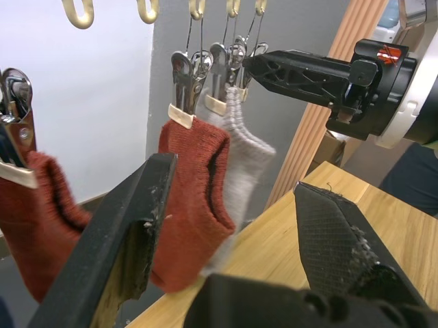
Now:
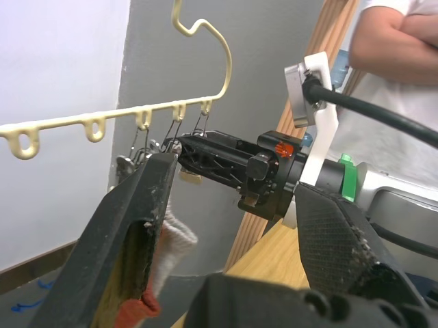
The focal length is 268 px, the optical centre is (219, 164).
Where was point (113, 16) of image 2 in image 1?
out of view
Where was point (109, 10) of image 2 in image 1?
out of view
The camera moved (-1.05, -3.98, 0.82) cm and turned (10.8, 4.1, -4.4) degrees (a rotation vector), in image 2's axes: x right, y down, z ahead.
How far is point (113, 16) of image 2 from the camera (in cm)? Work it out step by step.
Match in image 1: out of view, so can't triangulate
Depth ≈ 75.0 cm
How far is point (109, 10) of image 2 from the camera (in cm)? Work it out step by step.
Match in image 1: out of view, so can't triangulate
Depth ≈ 73.5 cm
